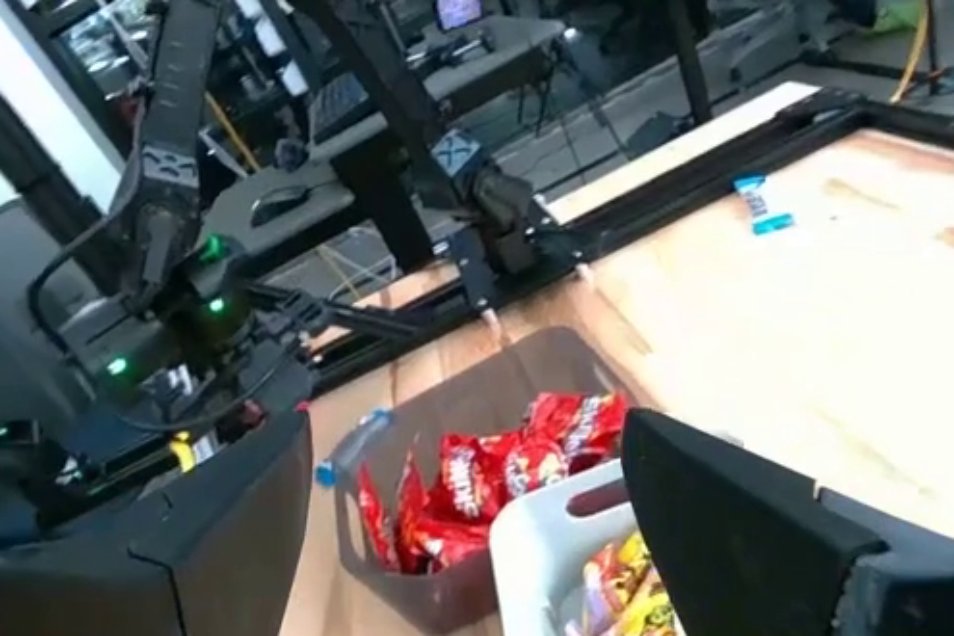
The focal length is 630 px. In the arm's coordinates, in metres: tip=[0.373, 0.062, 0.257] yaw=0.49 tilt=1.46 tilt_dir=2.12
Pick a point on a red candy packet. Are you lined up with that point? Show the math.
Red candy packet: pixel (376, 523)
Going straight down, the gripper lands: below the picture
Gap right in the picture ≈ -0.140 m
Gap up in the picture ≈ 0.213 m
Picture right, in the arm's axes = (cos(yaw), sin(yaw)) = (cos(0.49), sin(0.49)) = (0.882, 0.471)
Picture up, in the arm's axes = (-sin(yaw), cos(yaw)) = (-0.471, 0.882)
Move = gap right · picture right + gap up · picture up = -0.140 · (0.882, 0.471) + 0.213 · (-0.471, 0.882) = (-0.224, 0.122) m
Target = tip + move = (0.373, 0.062) + (-0.224, 0.122) = (0.149, 0.184) m
Distance to move = √((-0.224)² + 0.122²) = 0.255 m
Lined up (within 0.02 m)? 0.255 ≥ 0.02, so no
